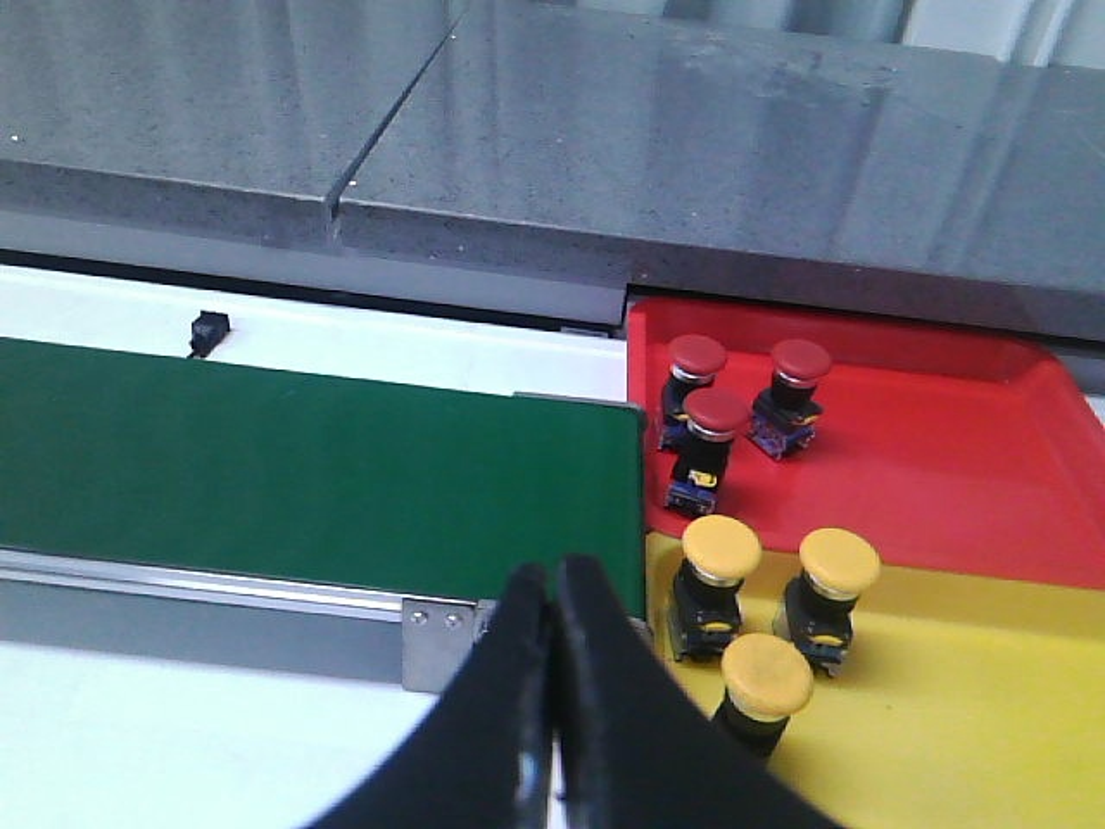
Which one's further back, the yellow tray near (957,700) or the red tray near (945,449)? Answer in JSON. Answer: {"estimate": "red tray"}
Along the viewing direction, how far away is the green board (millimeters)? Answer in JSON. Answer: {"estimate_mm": 433}
